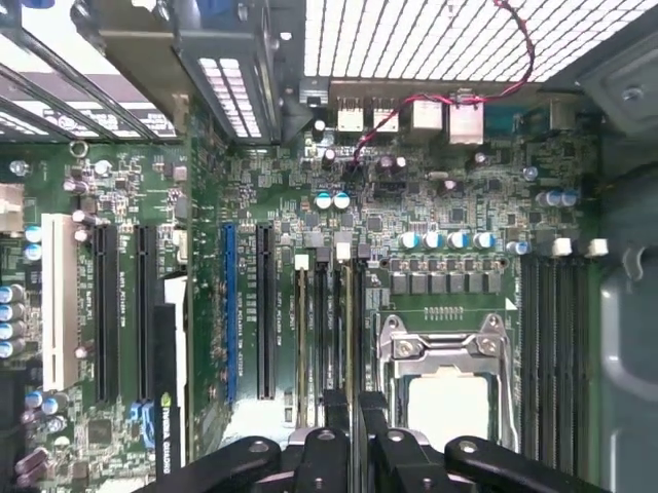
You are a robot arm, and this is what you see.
What's the straight distance from the spot at pixel (505,258) over to the processor socket at (444,370)?
roughly 7.0 cm
What's the z-distance of the processor socket at (444,370) from the camera?
roughly 21.6 cm
does the spot at pixel (505,258) sit further than 10 cm away from the lens
Reply YES or NO.
YES
What is the depth value of the spot at pixel (500,192)?
roughly 22.5 cm
Can you tell me whether the spot at pixel (452,422) or the spot at pixel (116,123) is closer to the camera?
the spot at pixel (116,123)
